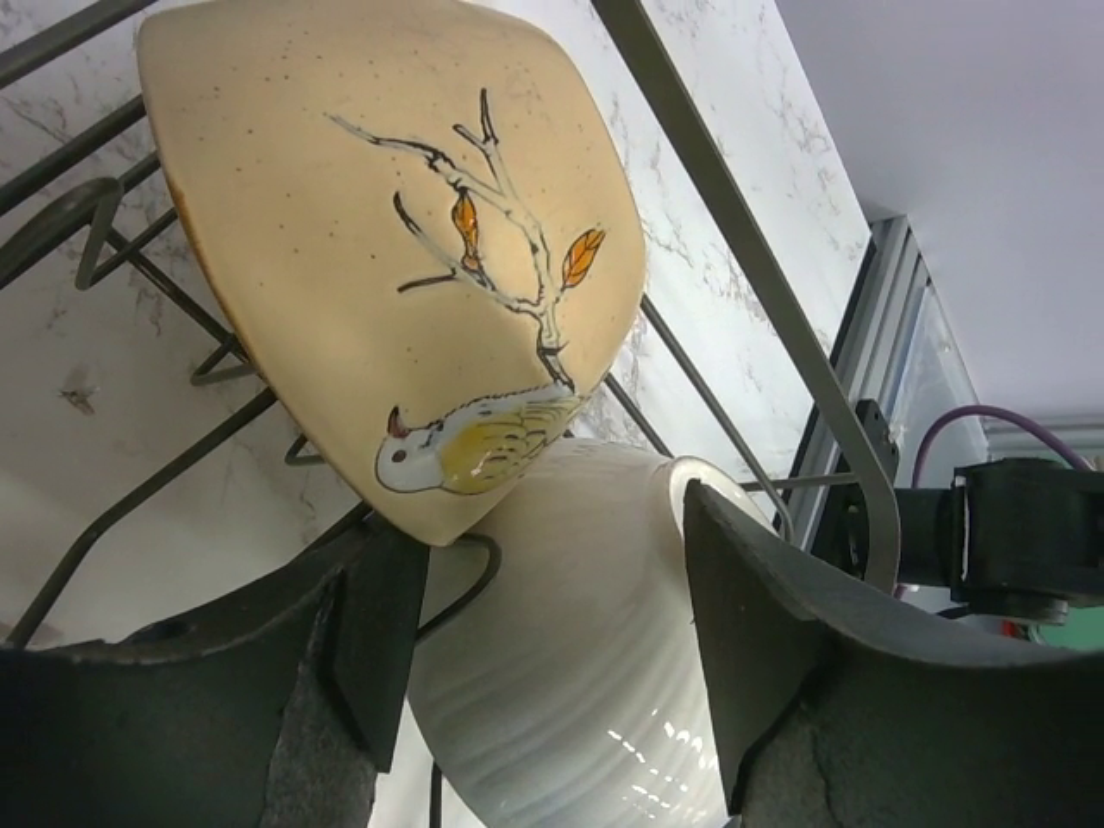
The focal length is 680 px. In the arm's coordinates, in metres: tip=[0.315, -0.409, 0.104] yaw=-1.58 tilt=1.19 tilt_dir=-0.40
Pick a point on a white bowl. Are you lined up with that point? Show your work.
White bowl: pixel (570, 692)
Spot straight below the gripper: (515, 502)
Gap right in the image ≈ -0.001 m
Gap up in the image ≈ -0.040 m
Image right, in the arm's axes = (cos(yaw), sin(yaw)) = (cos(-1.58), sin(-1.58)) = (-0.009, -1.000)
Image up, in the arm's axes = (-sin(yaw), cos(yaw)) = (1.000, -0.009)
Move = gap right * image right + gap up * image up = -0.001 * (-0.009, -1.000) + (-0.040) * (1.000, -0.009) = (-0.040, 0.001) m
Goal = tip + move = (0.315, -0.409) + (-0.040, 0.001) = (0.275, -0.408) m
Distance to move = sqrt((-0.040)^2 + 0.001^2) = 0.040 m
Lined up (within 0.02 m)? 0.040 >= 0.02, so no
